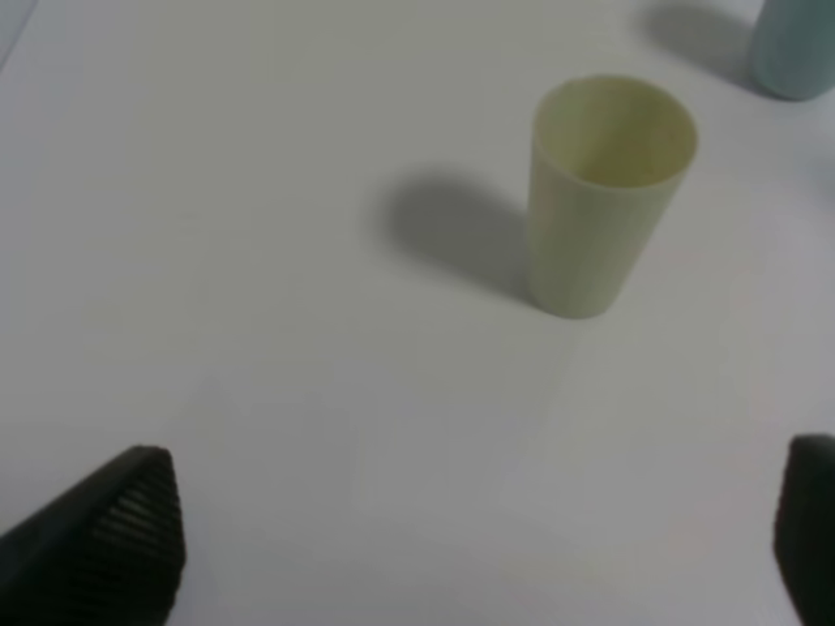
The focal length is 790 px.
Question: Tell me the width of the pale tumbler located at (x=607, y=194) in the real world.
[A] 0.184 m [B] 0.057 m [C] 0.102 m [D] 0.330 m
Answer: [B]

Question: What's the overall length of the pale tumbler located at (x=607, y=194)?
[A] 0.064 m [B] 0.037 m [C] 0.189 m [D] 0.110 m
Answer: [D]

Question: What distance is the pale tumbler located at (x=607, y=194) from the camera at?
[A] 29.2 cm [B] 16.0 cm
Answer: [A]

